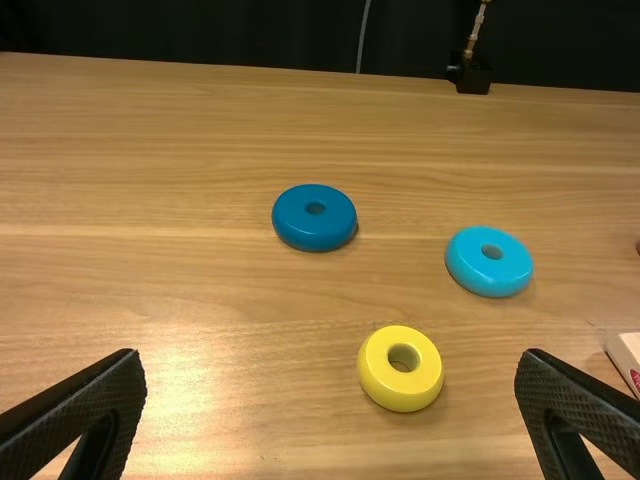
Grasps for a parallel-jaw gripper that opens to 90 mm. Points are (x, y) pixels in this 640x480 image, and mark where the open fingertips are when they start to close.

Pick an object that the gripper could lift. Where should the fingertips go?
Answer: [[258, 218], [368, 228]]

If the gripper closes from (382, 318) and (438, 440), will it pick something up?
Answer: Yes

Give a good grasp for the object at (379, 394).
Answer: [[342, 346], [455, 404]]

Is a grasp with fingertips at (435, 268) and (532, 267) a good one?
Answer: Yes

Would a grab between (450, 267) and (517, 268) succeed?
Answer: No

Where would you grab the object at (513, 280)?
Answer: [[434, 242], [540, 293]]

